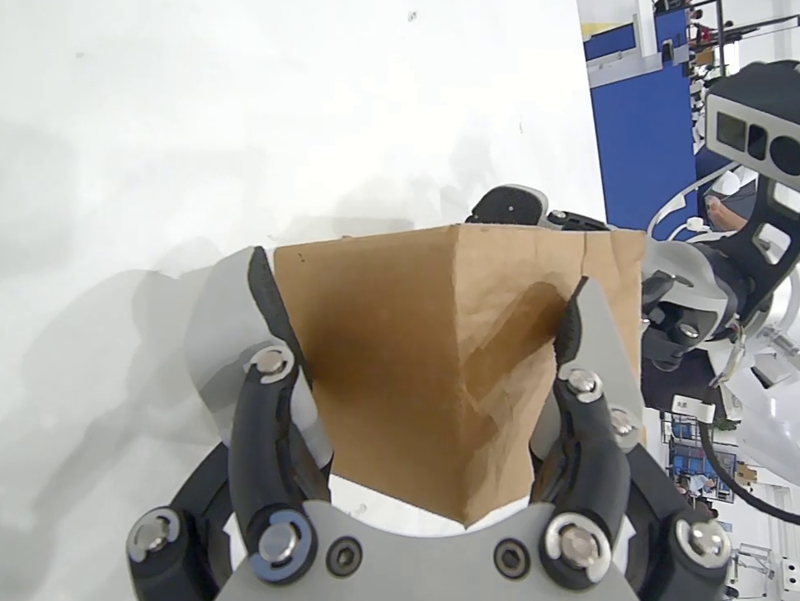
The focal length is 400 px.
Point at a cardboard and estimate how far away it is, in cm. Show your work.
Position in the image: (424, 334)
Endpoints: (448, 517), (460, 226)
Span in the image = √((460 − 448)² + (517 − 226)²) = 291 px
Actual span ≈ 7.9 cm
Distance from the camera = focal length × actual span ÷ span in the image = 400 × 7.9 ÷ 291 = 10.9 cm
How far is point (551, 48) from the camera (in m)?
0.42
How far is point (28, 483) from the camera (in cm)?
8.9
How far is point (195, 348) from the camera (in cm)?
9.1
